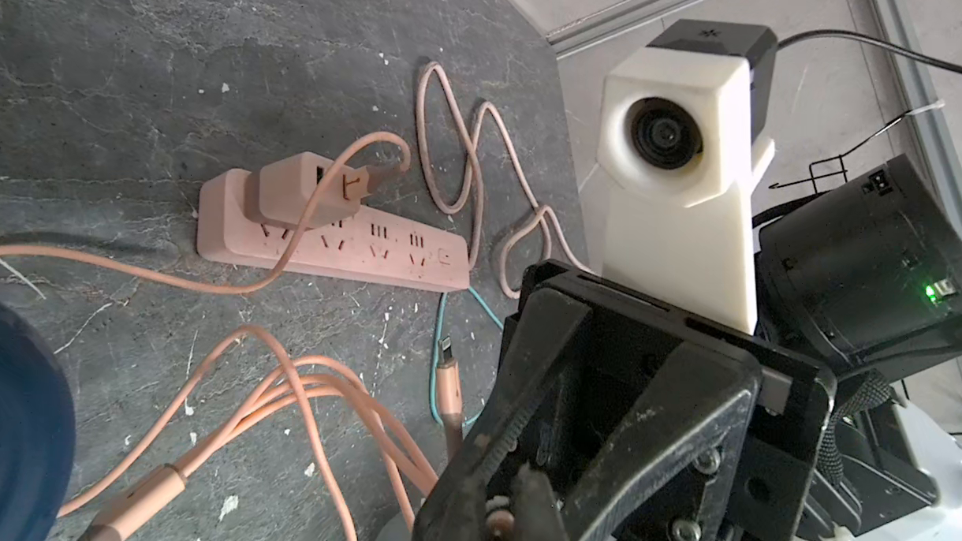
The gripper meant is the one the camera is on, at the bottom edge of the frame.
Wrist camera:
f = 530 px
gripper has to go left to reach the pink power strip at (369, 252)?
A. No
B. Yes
B.

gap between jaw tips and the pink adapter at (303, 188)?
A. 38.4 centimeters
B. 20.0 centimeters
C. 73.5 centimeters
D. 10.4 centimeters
B.

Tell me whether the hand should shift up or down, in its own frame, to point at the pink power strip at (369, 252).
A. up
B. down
B.

